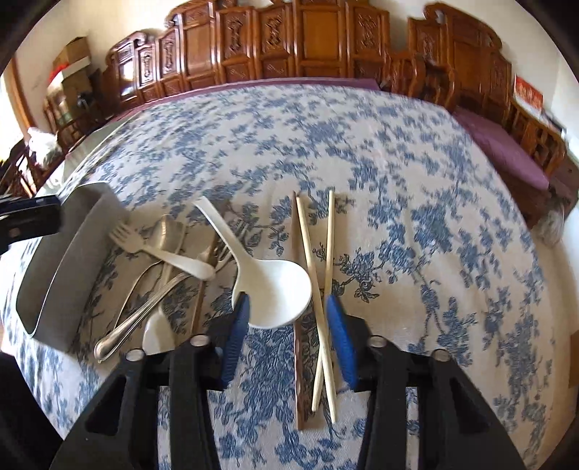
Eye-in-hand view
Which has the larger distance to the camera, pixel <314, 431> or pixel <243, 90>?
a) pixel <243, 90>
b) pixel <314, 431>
a
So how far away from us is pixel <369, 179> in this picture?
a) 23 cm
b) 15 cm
a
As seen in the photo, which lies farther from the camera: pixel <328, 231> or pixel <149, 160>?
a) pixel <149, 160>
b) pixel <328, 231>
a
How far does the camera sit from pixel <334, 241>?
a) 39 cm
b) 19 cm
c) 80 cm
b
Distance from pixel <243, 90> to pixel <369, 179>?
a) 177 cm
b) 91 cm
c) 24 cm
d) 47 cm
d
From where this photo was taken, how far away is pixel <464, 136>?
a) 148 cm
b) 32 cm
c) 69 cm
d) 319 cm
b
